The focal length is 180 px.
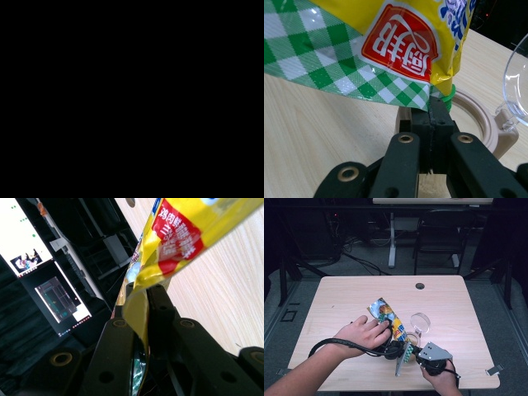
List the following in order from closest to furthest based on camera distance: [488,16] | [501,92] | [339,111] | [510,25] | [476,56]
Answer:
1. [339,111]
2. [501,92]
3. [476,56]
4. [510,25]
5. [488,16]

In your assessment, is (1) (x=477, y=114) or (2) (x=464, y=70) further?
(2) (x=464, y=70)

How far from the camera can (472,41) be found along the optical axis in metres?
0.485

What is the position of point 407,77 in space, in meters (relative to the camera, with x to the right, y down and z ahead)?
(0.006, -0.012, 0.101)

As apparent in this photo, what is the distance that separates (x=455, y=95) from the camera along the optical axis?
161mm

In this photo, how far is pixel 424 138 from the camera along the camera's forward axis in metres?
0.078

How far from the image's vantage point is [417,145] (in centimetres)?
6.6

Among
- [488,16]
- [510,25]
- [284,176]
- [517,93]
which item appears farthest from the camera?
[488,16]

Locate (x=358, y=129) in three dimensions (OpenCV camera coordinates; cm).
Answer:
(-4.7, 3.8, 23.2)

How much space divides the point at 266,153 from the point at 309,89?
4.07 inches

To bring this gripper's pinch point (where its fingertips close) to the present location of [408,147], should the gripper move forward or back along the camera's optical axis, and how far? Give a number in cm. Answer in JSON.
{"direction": "back", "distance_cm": 4.6}

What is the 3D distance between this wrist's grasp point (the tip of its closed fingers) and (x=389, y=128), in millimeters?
134

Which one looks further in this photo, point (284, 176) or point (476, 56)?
point (476, 56)

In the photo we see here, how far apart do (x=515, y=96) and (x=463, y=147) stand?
101 mm

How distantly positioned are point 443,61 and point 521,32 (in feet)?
6.457

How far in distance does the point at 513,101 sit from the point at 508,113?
1.0 cm

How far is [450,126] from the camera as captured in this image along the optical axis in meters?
0.076

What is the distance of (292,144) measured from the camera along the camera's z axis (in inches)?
8.20

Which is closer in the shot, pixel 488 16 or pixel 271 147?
pixel 271 147

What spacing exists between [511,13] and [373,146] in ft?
6.612

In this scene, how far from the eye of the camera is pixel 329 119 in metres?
0.238

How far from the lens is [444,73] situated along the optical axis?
0.108 m

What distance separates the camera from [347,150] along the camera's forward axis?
0.210m

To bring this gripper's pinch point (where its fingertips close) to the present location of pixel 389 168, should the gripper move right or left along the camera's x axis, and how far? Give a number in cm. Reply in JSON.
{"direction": "left", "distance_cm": 1.9}

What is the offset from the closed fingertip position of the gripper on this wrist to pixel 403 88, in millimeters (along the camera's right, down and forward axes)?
(-14, -12, -23)

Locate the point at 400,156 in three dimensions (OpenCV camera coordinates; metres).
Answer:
(0.002, 0.019, 0.061)

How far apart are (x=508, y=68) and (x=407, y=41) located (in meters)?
0.095
